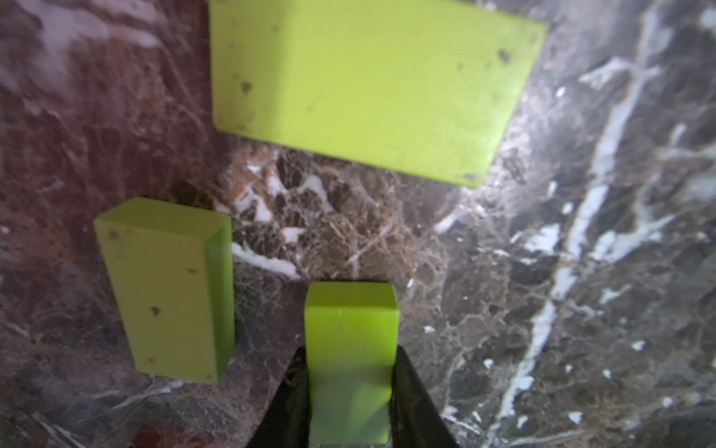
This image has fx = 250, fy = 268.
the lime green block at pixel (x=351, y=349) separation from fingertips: 2.1 cm
